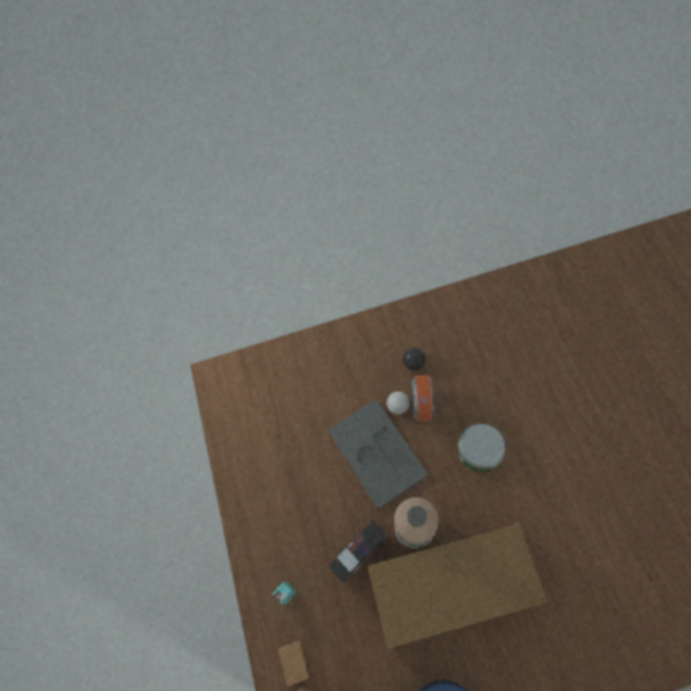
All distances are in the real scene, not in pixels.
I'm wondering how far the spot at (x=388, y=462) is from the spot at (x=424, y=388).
6 in

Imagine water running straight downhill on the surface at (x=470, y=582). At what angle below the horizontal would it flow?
0 deg

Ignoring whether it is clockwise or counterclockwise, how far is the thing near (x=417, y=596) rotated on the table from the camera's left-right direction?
13 deg

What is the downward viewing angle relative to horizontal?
64 deg

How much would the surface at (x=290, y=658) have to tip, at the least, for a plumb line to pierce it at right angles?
0 deg

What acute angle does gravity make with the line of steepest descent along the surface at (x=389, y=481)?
90 deg

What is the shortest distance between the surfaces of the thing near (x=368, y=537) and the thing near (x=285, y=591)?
3 in

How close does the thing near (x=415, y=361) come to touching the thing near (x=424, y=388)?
1 in

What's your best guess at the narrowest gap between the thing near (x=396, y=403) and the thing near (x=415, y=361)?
2 in

